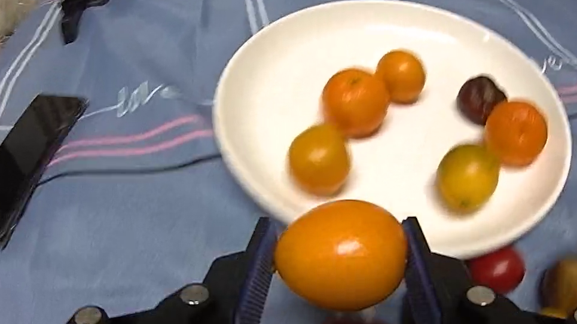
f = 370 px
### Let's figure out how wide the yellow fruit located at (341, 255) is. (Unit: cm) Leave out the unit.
3.7

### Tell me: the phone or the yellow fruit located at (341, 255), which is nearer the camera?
yellow fruit

